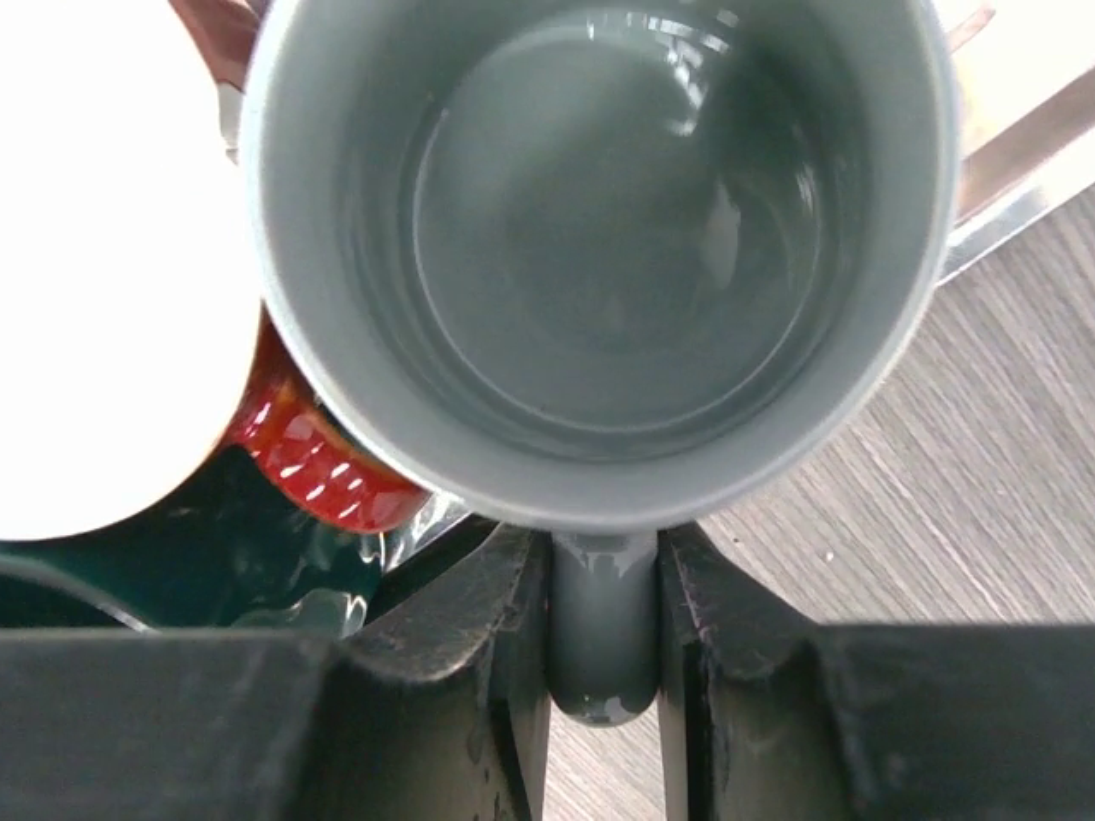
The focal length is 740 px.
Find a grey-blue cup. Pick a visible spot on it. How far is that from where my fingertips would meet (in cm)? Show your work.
Where the fingertips would meet: at (604, 509), depth ≈ 14.9 cm
Grey-blue cup: at (599, 204), depth ≈ 13.8 cm
Ahead = object depth - fingertip depth = 13.8 - 14.9 = -1.1 cm
Right of the fingertips ≈ -0.1 cm
Down from the fingertips ≈ -5.8 cm
Distance = sqrt(ahead^2 + right^2 + down^2) = sqrt((-1.1)^2 + (-0.1)^2 + (-5.8)^2) = 5.9 cm
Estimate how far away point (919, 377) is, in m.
0.193
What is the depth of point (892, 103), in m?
0.104
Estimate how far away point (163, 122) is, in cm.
10.3
